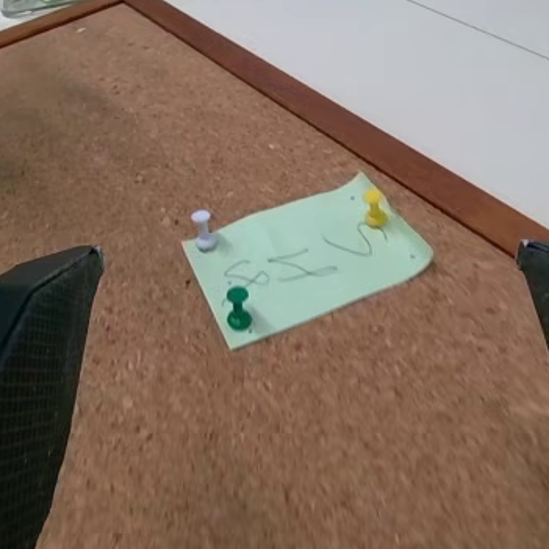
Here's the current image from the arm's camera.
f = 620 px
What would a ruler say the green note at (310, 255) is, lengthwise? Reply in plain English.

The estimate for the length of the green note at (310, 255) is 7.5cm.

